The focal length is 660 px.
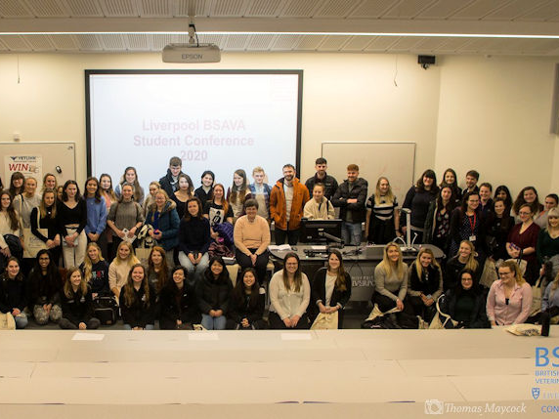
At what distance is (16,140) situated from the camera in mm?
9241

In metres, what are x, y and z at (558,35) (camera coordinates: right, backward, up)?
(2.47, -5.77, 1.54)

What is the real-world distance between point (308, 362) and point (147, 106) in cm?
696

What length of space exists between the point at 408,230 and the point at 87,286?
340cm

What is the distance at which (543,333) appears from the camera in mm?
3880

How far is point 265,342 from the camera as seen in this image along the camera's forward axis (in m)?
3.81

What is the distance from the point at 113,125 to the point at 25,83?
1.32 meters

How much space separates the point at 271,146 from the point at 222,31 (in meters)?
3.80

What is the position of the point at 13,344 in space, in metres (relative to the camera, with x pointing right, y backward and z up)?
(-1.47, -3.64, -0.74)

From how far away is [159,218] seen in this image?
7.56 metres

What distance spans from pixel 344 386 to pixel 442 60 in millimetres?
7751

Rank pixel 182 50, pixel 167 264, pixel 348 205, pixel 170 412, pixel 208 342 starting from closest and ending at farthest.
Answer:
pixel 170 412
pixel 208 342
pixel 182 50
pixel 167 264
pixel 348 205

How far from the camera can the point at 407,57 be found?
9467mm

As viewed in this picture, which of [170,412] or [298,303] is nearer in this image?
[170,412]

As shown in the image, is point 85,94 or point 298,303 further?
point 85,94

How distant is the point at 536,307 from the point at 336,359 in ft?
13.3

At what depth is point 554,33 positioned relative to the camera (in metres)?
5.77

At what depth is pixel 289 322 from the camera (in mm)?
6218

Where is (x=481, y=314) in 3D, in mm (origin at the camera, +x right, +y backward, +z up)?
(1980, -6414, -1026)

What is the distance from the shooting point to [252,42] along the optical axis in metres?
7.06

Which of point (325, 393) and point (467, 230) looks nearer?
point (325, 393)

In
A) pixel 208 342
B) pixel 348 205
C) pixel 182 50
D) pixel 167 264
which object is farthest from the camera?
pixel 348 205

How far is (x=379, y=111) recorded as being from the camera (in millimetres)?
9535
